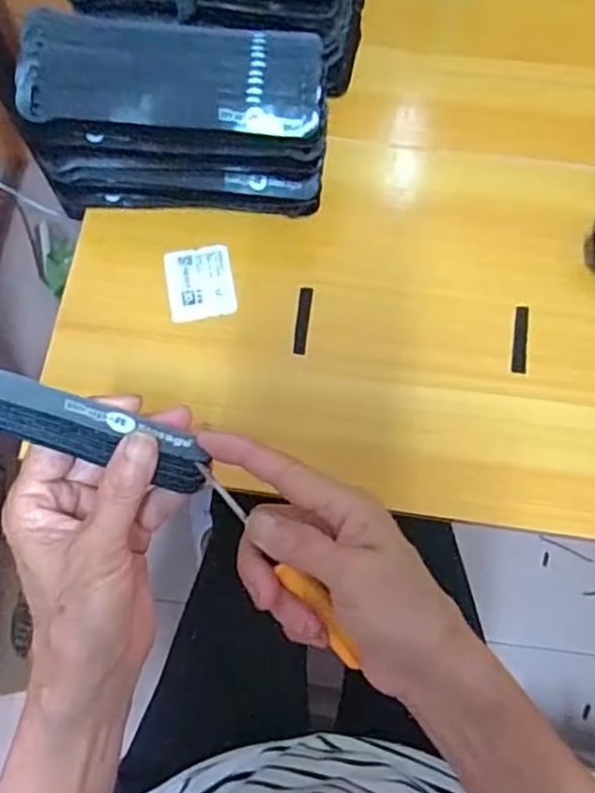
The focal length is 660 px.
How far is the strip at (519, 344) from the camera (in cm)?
48.5
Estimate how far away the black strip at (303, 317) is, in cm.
49.2
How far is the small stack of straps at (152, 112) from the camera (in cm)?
48.3
